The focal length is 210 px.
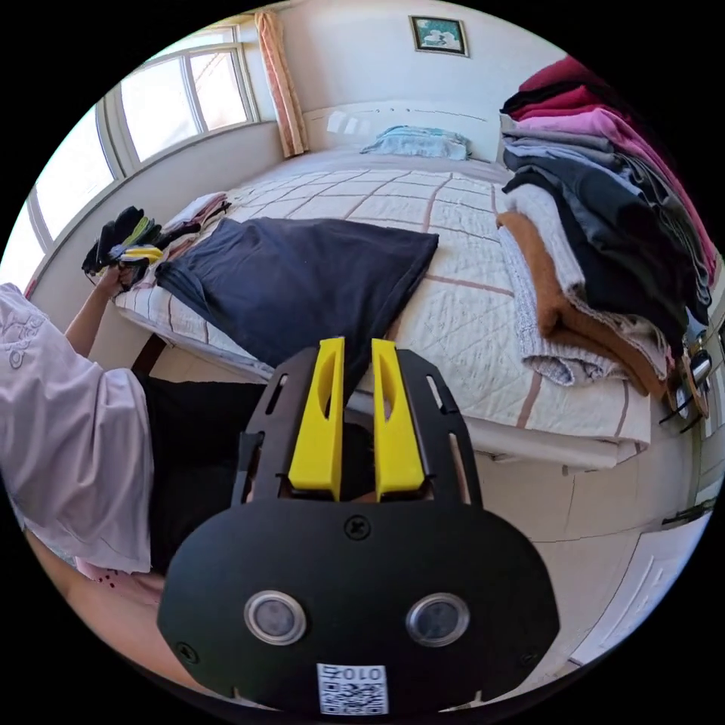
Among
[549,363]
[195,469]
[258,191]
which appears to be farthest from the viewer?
[258,191]

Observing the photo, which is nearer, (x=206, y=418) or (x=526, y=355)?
(x=526, y=355)

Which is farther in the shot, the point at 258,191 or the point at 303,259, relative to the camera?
the point at 258,191

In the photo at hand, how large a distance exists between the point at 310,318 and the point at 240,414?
22.6 cm

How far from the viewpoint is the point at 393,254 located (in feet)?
0.92

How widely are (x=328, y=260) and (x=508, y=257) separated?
0.28 meters

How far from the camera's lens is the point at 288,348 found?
0.840 feet

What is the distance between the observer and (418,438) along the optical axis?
0.234ft

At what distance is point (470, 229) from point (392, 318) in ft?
1.02

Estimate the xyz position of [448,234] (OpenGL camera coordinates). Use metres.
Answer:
(0.161, 0.255, -0.331)

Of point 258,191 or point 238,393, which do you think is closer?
point 238,393

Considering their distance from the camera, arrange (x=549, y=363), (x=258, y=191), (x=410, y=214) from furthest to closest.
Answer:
(x=258, y=191) > (x=410, y=214) > (x=549, y=363)

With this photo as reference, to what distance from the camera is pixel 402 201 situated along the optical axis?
1.418 ft

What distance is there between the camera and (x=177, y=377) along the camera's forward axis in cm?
96.2

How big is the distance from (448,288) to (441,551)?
27.8cm

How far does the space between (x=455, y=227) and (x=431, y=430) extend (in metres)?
0.44

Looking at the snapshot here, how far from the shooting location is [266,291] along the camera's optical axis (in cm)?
28.0

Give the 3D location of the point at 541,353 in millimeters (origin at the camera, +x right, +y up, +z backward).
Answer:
(185, 17, -172)

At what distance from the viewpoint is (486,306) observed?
0.23m

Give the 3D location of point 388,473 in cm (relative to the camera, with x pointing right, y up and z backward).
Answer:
(0.8, -3.3, -6.2)

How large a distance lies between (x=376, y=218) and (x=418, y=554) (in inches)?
19.75

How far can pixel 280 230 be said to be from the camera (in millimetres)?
352

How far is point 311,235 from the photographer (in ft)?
1.05
